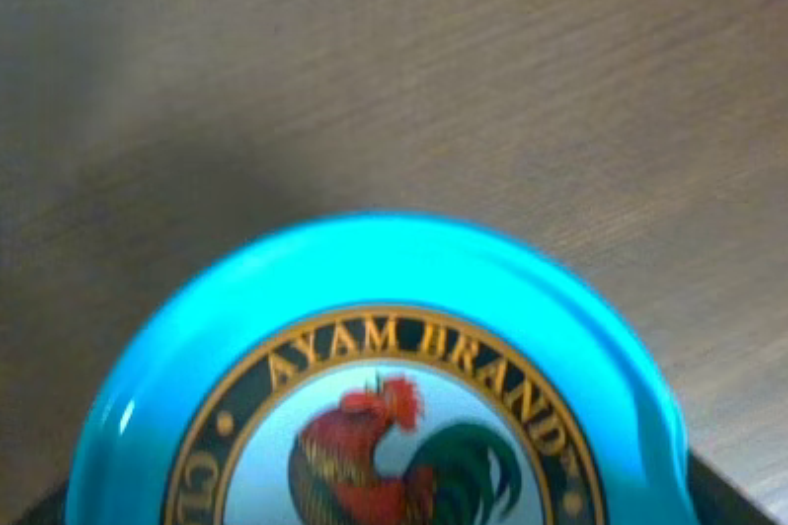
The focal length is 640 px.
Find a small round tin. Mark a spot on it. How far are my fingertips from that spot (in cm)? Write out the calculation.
Where the fingertips would meet: pixel (393, 475), depth: about 9.5 cm
Small round tin: pixel (386, 423), depth: about 7.1 cm
Ahead = object depth - fingertip depth = 7.1 - 9.5 = -2.4 cm
Right of the fingertips: about -0.1 cm
Down from the fingertips: about -1.5 cm
Straight-line distance = sqrt(ahead^2 + right^2 + down^2) = sqrt((-2.4)^2 + (-0.1)^2 + (-1.5)^2) = 2.8 cm
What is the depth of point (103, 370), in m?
0.154
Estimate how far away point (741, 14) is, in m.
0.170
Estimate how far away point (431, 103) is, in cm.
16.7
